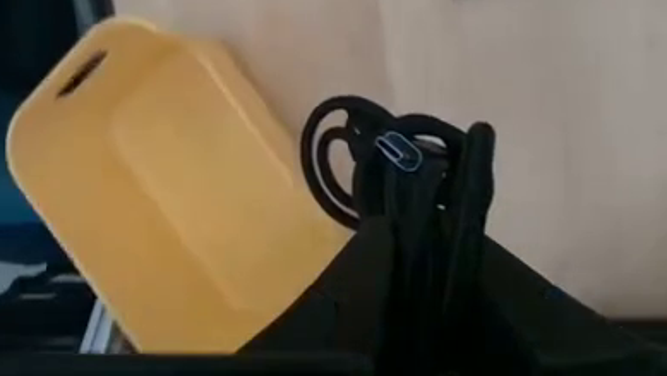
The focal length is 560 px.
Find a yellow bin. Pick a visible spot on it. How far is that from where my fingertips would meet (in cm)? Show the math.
Where the fingertips would meet: pixel (402, 238), depth ≈ 10.9 cm
Yellow bin: pixel (155, 157), depth ≈ 39.3 cm
Ahead = object depth - fingertip depth = 39.3 - 10.9 = 28.4 cm
Right of the fingertips ≈ -14.7 cm
Down from the fingertips ≈ -0.9 cm
Straight-line distance = sqrt(ahead^2 + right^2 + down^2) = sqrt(28.4^2 + (-14.7)^2 + (-0.9)^2) = 32.0 cm
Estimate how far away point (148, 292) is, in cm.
35.3
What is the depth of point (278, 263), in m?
0.378
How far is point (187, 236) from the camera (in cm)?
39.5
